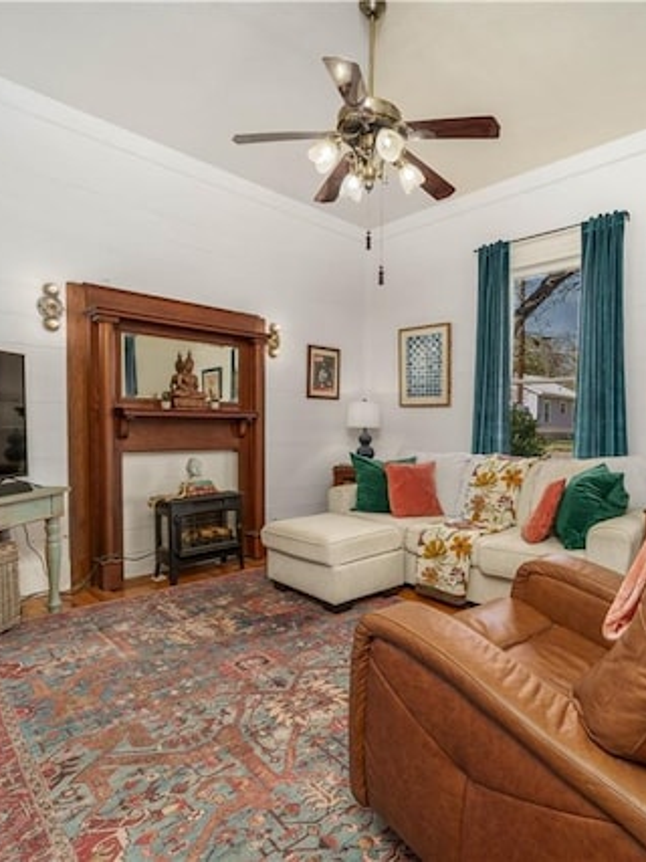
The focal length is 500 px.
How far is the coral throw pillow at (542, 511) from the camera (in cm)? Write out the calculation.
Edge pixels: (566, 479), (528, 543)
Physical size ≈ 41.9 cm
Apparent size = √((566 − 528)² + (543 − 479)²) = 74 px
Distance = focal length × physical size / apparent size = 500 × 41.9 / 74 = 283.1 cm
